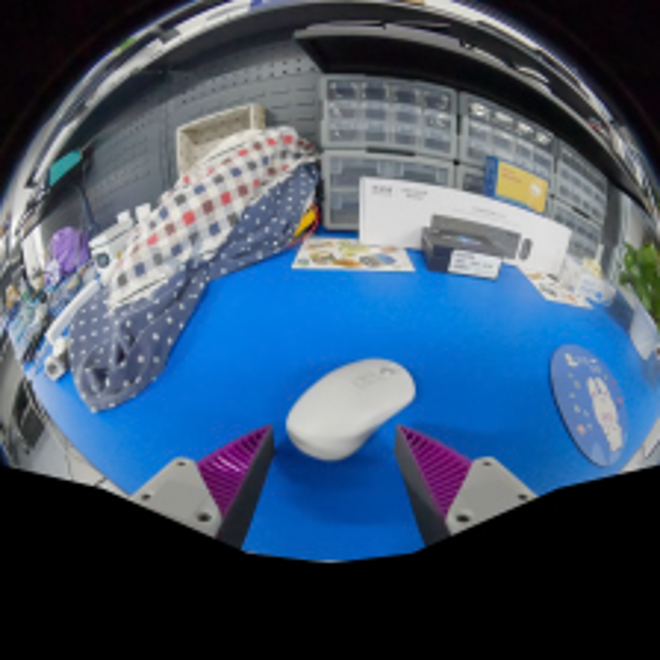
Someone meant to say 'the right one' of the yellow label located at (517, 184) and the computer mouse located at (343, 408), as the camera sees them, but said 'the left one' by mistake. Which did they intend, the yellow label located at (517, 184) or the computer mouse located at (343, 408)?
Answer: The yellow label
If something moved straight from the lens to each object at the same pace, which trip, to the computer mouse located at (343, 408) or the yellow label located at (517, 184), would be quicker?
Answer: The computer mouse
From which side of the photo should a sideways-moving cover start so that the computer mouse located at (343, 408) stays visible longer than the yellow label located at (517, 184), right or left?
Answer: Right
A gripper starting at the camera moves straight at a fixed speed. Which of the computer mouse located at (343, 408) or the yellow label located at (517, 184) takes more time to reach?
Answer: The yellow label
